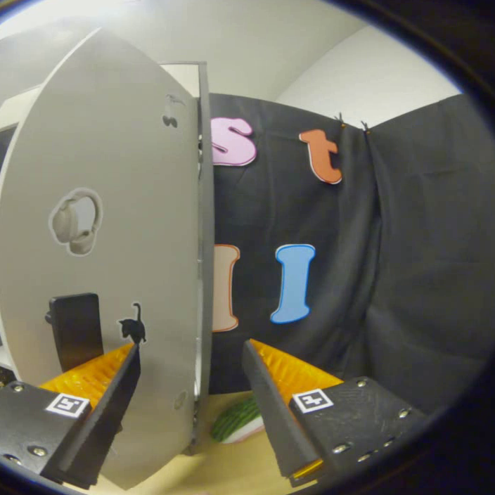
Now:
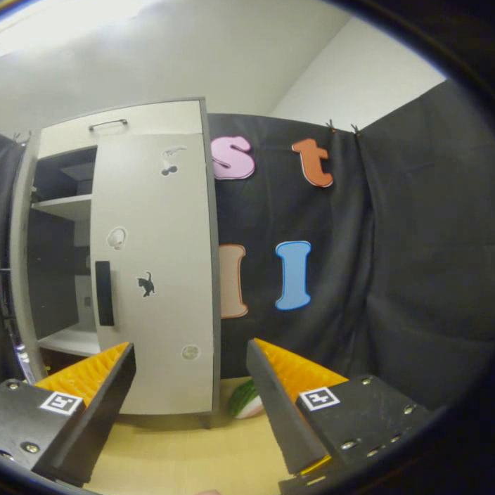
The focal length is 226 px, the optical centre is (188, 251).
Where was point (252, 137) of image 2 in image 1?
[254, 121]
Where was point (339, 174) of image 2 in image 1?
[348, 171]
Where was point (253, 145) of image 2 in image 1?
[255, 129]
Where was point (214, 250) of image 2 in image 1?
[207, 259]
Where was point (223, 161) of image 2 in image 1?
[220, 144]
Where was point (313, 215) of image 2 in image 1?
[319, 215]
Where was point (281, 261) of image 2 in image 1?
[281, 267]
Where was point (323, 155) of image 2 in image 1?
[333, 148]
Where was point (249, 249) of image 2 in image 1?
[245, 252]
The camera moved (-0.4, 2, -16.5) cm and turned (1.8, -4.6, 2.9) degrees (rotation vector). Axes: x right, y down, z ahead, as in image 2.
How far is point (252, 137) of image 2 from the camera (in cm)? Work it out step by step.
In image 1: (254, 121)
Lens distortion: too large to triangulate
Depth by eye: about 87.9 cm
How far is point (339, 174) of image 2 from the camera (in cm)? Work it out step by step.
In image 1: (348, 171)
Lens distortion: too large to triangulate
Depth by eye: about 84.8 cm
